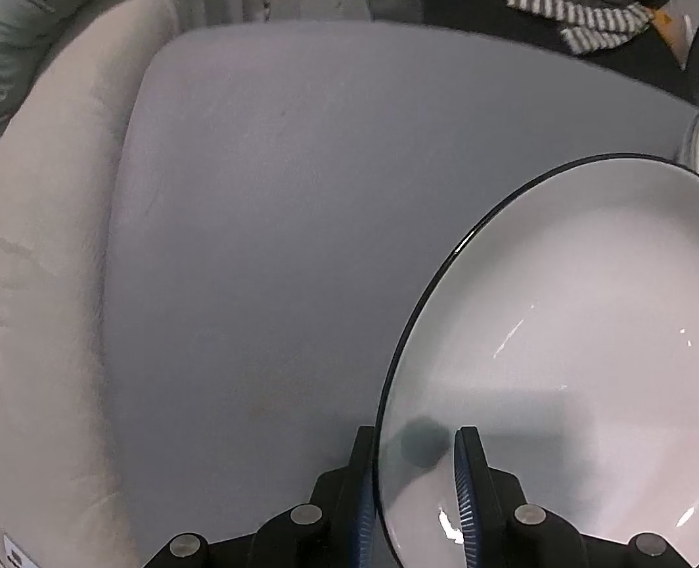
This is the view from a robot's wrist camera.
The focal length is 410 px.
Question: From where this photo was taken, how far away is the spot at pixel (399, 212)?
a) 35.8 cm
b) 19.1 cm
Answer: b

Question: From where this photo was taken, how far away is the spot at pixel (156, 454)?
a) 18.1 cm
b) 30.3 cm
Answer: a

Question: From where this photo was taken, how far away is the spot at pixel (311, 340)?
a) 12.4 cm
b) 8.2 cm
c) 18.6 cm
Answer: c

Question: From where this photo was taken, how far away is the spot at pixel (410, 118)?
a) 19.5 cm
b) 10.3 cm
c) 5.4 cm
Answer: a

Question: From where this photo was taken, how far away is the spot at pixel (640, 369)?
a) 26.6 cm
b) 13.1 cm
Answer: b

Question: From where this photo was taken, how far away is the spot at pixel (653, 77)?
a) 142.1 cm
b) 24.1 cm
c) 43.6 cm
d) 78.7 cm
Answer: c

